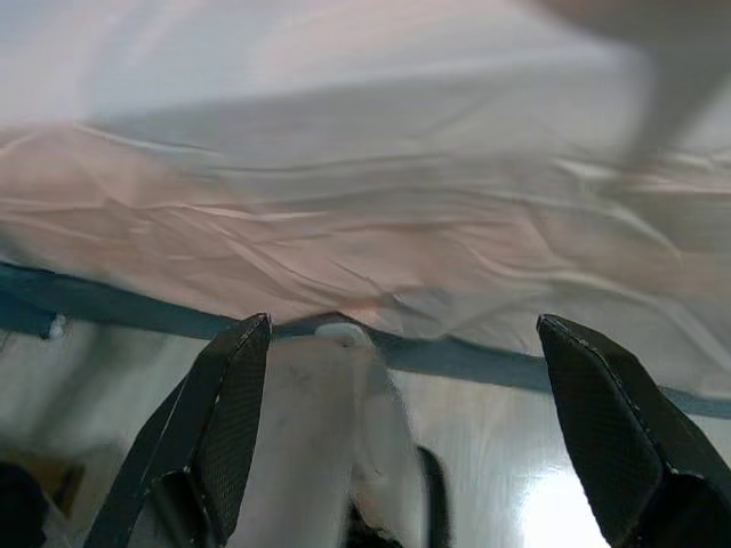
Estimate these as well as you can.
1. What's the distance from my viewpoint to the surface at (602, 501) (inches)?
3.2 in
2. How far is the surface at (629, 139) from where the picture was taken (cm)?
14.2 cm
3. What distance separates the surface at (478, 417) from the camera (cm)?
57.5 cm
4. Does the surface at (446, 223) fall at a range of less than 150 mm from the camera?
nope
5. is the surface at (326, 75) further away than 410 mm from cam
nope
